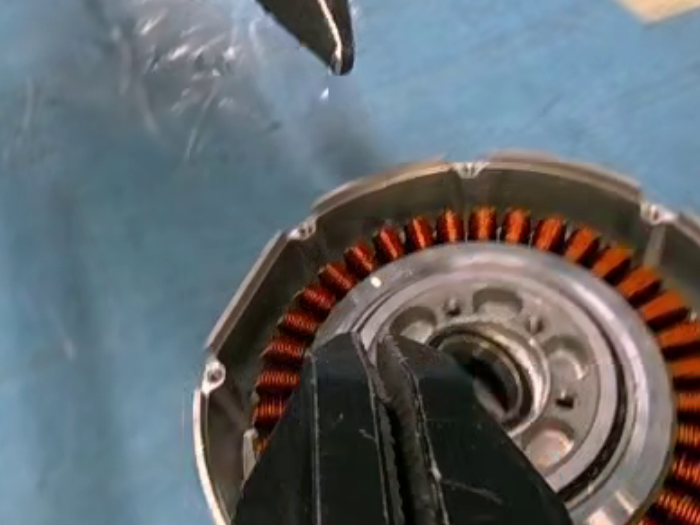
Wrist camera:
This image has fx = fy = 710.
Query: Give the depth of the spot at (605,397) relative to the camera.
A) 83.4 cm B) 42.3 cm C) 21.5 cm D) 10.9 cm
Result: D
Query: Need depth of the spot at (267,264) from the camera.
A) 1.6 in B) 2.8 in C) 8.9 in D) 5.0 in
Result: D
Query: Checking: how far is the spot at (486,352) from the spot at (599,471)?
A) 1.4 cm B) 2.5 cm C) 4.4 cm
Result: B
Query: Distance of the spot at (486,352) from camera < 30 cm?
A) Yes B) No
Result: A
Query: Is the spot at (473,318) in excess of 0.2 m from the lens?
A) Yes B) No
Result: B
